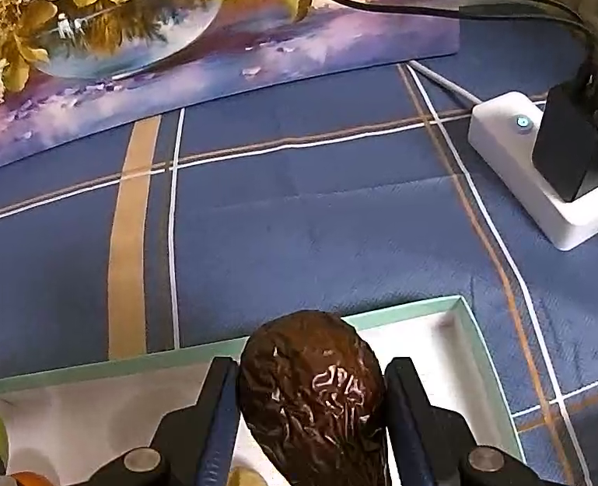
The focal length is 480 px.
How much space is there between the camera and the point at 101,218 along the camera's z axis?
0.327 meters

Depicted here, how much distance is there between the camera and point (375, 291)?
26.4 cm

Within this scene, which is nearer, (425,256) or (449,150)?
(425,256)

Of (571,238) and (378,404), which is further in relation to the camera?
(571,238)

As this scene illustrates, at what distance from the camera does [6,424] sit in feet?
0.808

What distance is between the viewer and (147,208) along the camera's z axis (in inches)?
12.77

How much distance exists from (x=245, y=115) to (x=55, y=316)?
0.210 metres

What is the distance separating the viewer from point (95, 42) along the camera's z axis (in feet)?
1.117

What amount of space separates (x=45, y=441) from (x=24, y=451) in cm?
1.8

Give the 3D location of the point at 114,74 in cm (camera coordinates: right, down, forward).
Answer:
(-15.5, -14.1, 36.2)

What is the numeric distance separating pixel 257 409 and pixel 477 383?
0.149m

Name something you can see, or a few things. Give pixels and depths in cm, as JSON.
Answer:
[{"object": "wrinkled brown fruit", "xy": [316, 414], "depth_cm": 10.3}, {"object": "white tray", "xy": [473, 337], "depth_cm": 21.7}]

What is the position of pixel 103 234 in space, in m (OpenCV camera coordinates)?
(-0.138, -0.006, 0.317)

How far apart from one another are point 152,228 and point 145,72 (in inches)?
5.73

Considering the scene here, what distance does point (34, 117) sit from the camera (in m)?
0.374

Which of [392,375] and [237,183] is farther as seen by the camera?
[237,183]

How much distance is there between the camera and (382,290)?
263mm

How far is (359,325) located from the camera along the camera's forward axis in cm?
23.5
